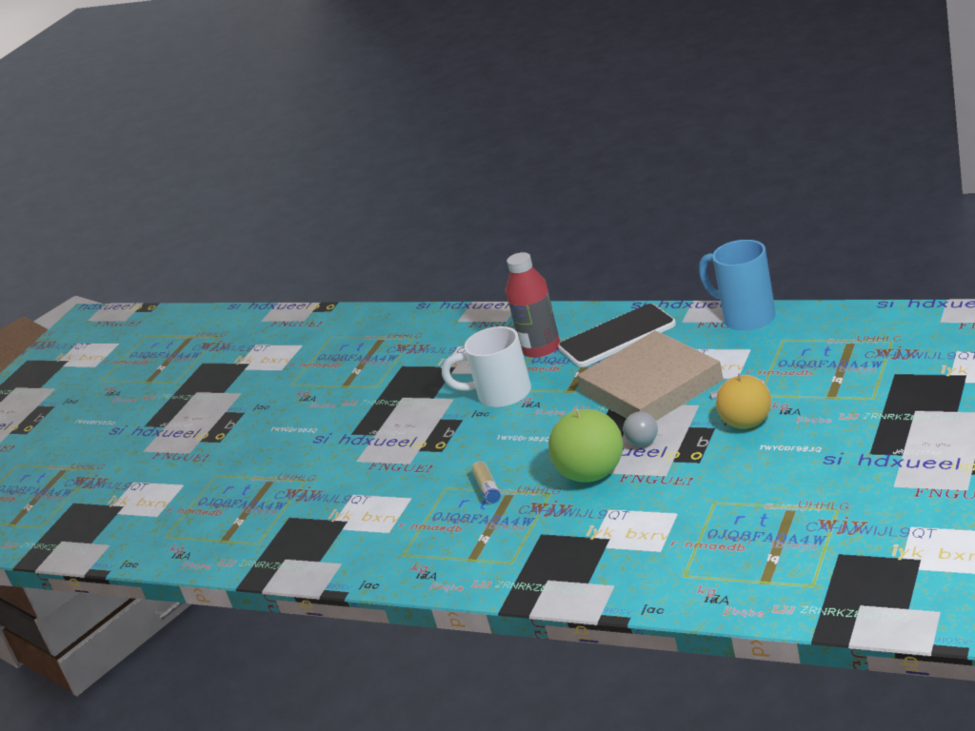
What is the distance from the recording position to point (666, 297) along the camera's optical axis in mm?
3866

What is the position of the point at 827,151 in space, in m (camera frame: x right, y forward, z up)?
(0.956, 4.353, 0.600)

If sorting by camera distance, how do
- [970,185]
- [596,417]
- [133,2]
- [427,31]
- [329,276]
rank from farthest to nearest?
1. [133,2]
2. [427,31]
3. [329,276]
4. [970,185]
5. [596,417]

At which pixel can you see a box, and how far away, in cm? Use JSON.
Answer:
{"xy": [650, 377], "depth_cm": 185.9}

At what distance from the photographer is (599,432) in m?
1.714

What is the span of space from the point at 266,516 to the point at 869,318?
0.775m

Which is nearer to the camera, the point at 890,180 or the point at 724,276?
the point at 724,276

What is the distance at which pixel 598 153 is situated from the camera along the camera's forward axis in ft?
15.441

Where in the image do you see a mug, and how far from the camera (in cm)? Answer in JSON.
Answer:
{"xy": [492, 366], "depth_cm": 190.5}

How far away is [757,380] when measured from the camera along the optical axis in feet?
5.763

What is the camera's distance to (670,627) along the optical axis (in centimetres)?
151.8

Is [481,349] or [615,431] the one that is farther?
[481,349]

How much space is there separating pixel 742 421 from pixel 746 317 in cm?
23.4

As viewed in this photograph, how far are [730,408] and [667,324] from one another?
27.4cm

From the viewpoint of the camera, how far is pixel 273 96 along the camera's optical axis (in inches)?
230.17

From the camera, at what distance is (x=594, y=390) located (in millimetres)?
1882

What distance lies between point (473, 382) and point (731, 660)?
3.351ft

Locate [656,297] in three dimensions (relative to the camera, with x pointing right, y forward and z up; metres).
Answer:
(0.423, 3.878, 0.170)

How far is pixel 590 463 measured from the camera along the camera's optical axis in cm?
171.2
